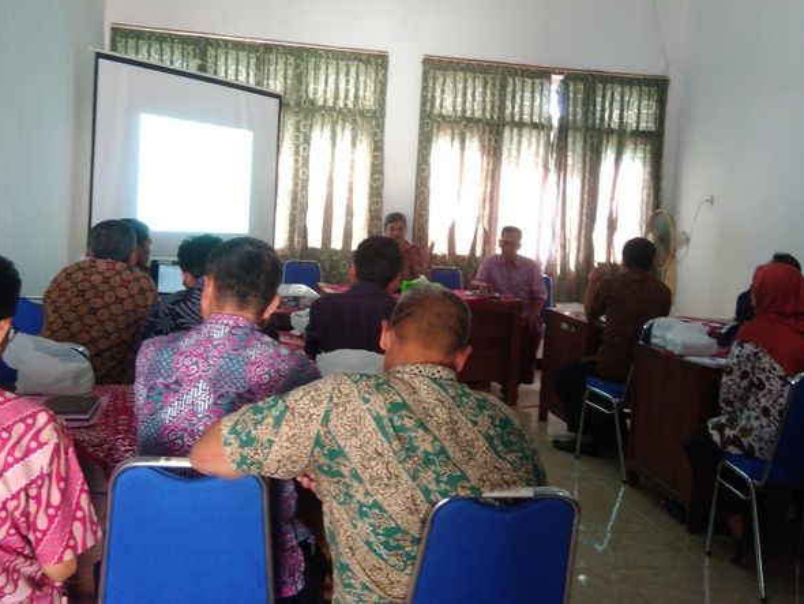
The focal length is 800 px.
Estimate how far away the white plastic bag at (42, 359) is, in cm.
236.1
